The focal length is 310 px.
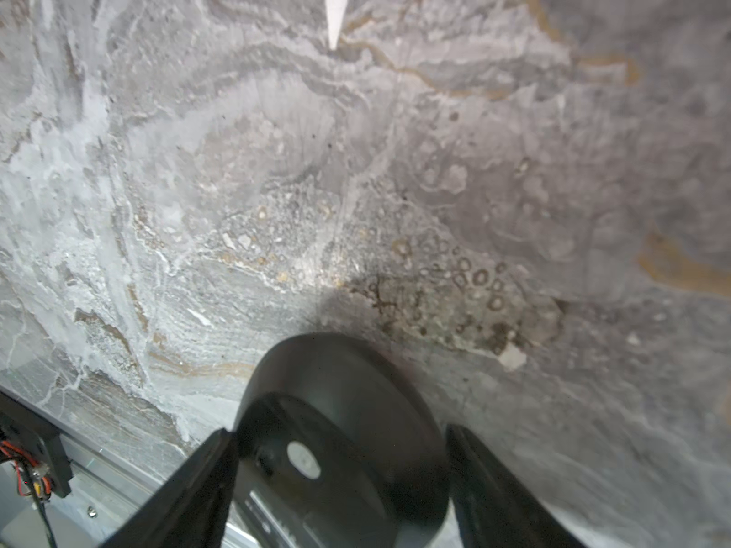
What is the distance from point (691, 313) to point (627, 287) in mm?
12

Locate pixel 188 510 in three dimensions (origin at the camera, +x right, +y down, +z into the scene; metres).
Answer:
(-0.039, 0.048, 0.064)

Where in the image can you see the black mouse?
[340,379]

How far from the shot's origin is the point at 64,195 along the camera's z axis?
0.126 m

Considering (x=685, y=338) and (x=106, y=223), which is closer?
(x=685, y=338)

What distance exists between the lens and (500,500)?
6.8 cm

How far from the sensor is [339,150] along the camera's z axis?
0.081 meters

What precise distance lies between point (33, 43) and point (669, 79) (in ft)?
0.628

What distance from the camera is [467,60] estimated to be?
0.066 m

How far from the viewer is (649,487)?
84 millimetres

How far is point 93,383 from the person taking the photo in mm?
171

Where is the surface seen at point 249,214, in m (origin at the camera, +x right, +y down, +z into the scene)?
(-0.038, -0.018, 0.097)

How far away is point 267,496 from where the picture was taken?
0.092 m

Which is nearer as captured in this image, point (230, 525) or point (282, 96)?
point (282, 96)

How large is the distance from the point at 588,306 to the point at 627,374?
0.018 metres

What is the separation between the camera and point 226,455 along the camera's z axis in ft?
0.274

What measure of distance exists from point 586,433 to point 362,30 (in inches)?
4.29

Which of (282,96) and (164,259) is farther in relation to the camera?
(164,259)
